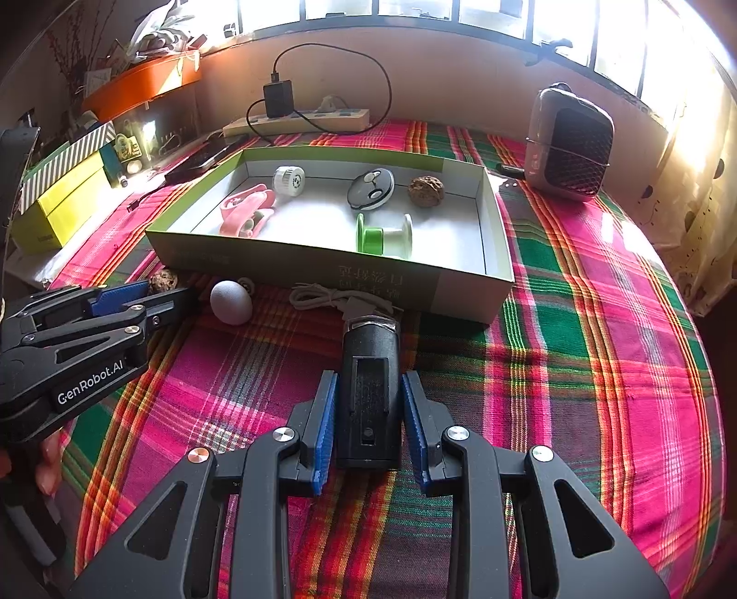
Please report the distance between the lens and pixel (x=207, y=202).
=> about 214 mm
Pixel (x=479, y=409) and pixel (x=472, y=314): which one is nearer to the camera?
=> pixel (x=479, y=409)
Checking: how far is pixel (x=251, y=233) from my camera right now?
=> about 188 mm
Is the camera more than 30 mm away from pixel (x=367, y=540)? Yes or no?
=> yes
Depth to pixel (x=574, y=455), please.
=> about 99 mm
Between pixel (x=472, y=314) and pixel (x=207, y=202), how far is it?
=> about 233 mm
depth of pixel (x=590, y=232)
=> about 224 mm
